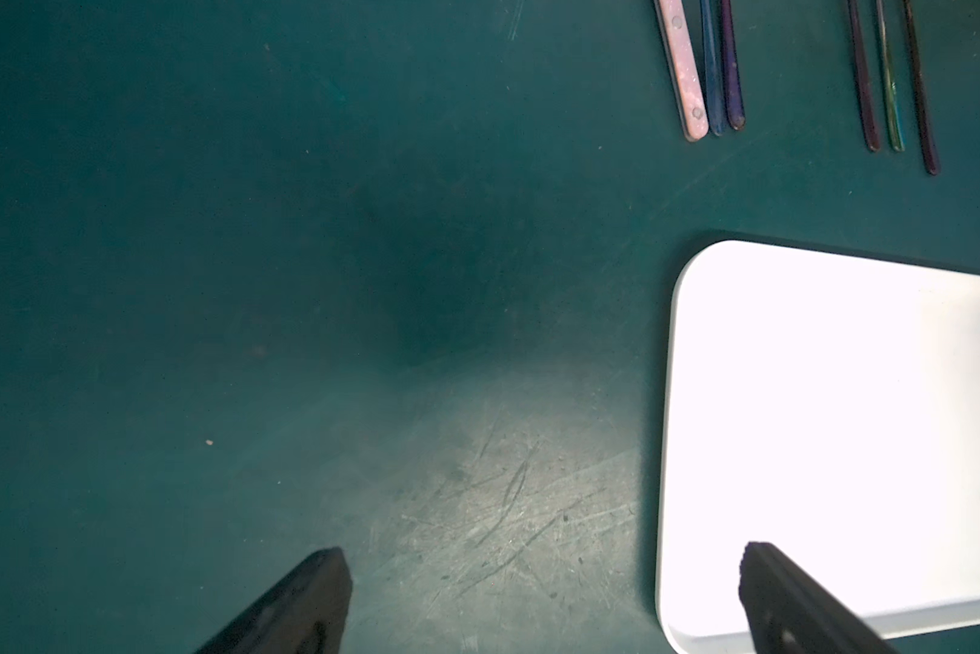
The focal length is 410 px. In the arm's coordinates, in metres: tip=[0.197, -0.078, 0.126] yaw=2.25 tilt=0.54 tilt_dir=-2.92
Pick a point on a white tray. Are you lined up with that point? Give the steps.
White tray: at (857, 428)
Going straight down, the gripper lands at: (486, 422)
Gap right in the image ~ 0.240 m
Gap up in the image ~ -0.016 m
Image right, in the arm's axes = (cos(yaw), sin(yaw)) = (cos(2.25), sin(2.25)) = (-0.628, 0.778)
Image up, in the arm's axes = (-sin(yaw), cos(yaw)) = (-0.778, -0.628)
Move = gap right * image right + gap up * image up = 0.240 * (-0.628, 0.778) + (-0.016) * (-0.778, -0.628) = (-0.138, 0.197) m
Goal = tip + move = (0.197, -0.078) + (-0.138, 0.197) = (0.059, 0.119) m
Distance to move = sqrt((-0.138)**2 + 0.197**2) = 0.241 m
Lined up (within 0.02 m)? 0.241 >= 0.02, so no
